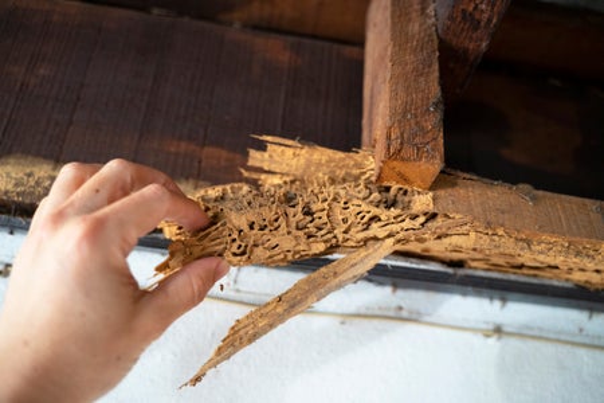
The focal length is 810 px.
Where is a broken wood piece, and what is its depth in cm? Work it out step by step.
Pixel: (295, 301)
Endpoints: (185, 384), (392, 239)
Apparent size = √((392 - 185)² + (384 - 239)²) = 253 px
Actual size ≈ 14.5 cm
Depth = focal length · actual size / apparent size = 810 · 14.5 / 253 = 46.4 cm
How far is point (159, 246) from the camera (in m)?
0.541
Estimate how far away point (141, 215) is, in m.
0.389
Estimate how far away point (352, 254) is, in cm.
46.5
